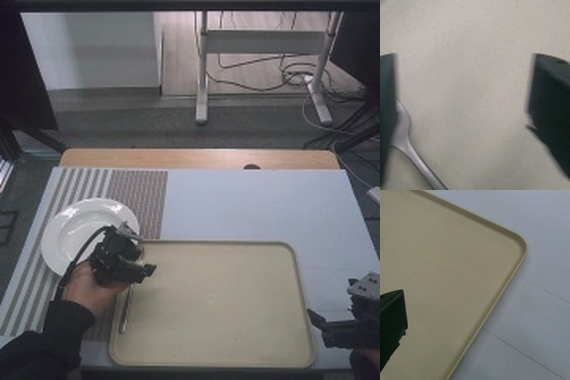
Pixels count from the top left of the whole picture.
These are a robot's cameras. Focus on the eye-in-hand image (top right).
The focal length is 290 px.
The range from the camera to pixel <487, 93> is 6in.
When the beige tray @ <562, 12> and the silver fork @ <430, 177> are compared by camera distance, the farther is the beige tray.
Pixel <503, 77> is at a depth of 6in.
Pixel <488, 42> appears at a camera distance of 7in.
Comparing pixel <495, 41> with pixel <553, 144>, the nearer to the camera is pixel <553, 144>.
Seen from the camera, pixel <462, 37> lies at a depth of 7in.
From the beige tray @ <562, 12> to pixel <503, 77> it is 2in.
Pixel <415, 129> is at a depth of 6in.
